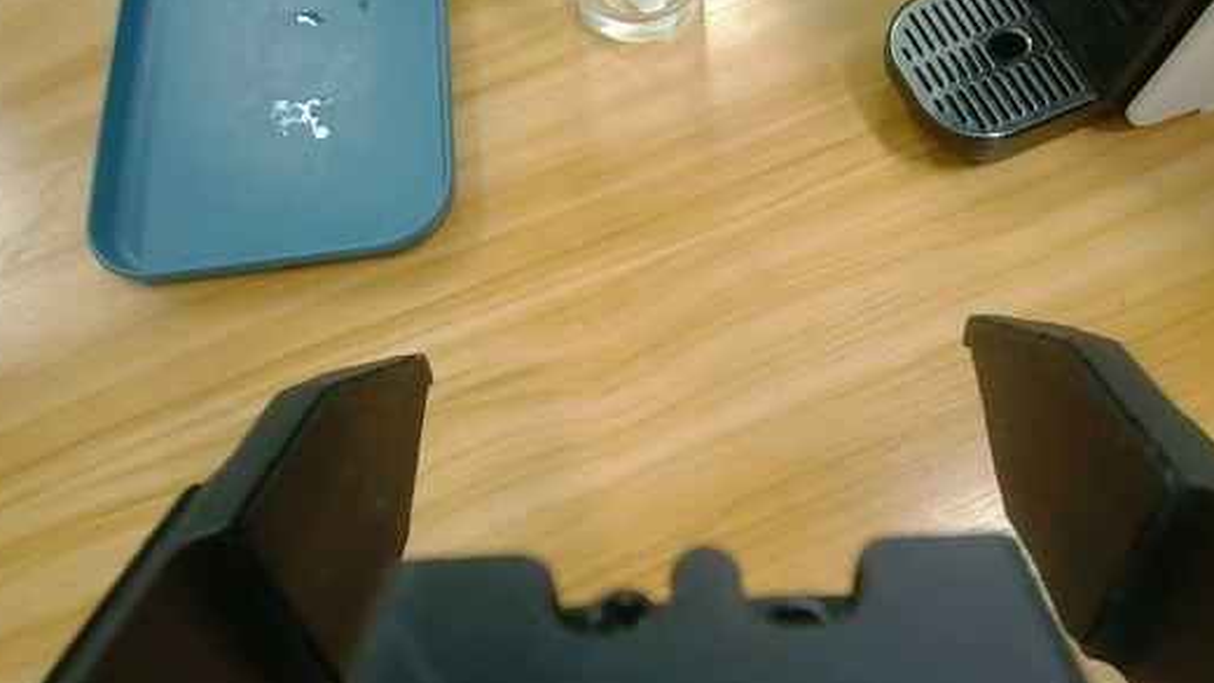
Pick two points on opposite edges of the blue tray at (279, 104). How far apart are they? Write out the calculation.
Real span ~ 17.0 cm
Edge pixels: (109, 78), (448, 61)
Span in pixels = sqrt((448 - 109)**2 + (78 - 61)**2) = 339 px
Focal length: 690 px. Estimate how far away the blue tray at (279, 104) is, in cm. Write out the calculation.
Depth = focal length * real span / span in pixels = 690 * 17.0 / 339 = 34.6 cm
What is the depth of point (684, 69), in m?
0.347
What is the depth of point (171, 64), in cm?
35.1
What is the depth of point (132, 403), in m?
0.303
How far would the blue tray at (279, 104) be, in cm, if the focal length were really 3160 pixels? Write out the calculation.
Depth = focal length * real span / span in pixels = 3160 * 17.0 / 339 = 158.5 cm
